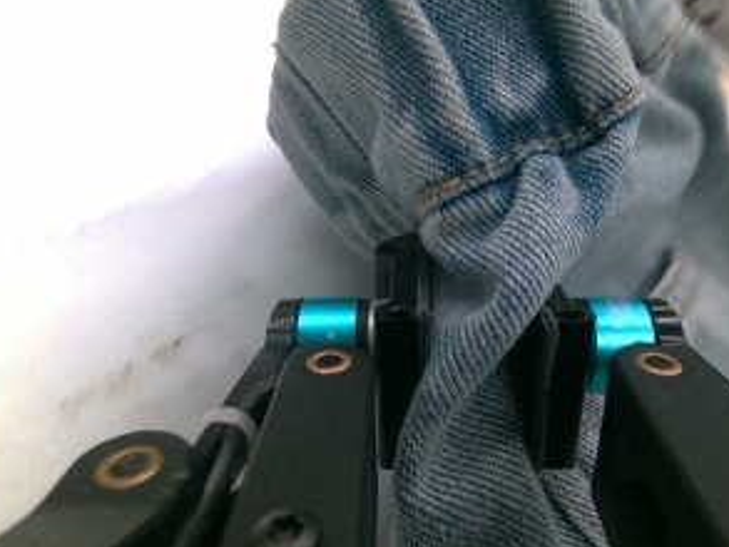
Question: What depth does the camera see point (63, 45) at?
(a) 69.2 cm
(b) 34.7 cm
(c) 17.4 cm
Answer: c

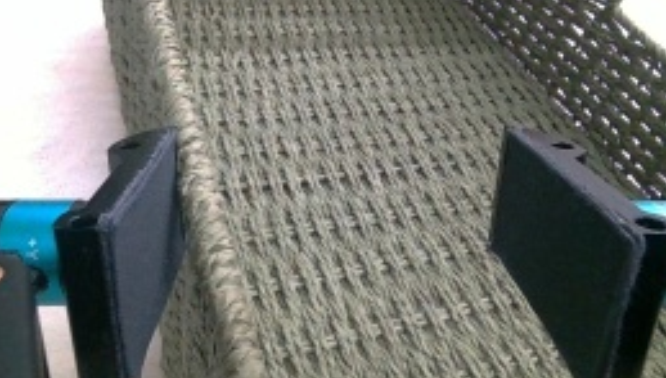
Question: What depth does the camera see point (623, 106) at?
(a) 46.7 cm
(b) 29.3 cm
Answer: b

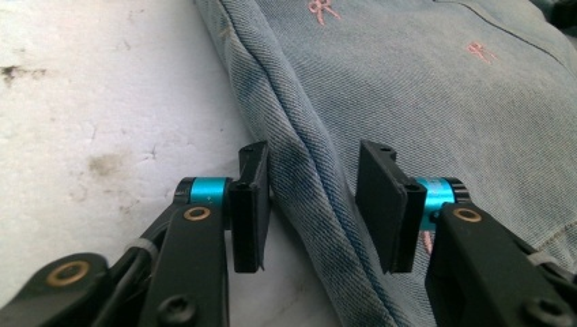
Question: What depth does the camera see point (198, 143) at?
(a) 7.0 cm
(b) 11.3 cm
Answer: b

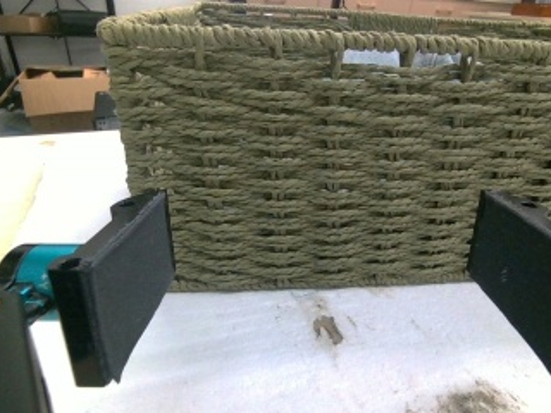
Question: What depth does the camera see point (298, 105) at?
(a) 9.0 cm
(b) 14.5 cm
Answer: b

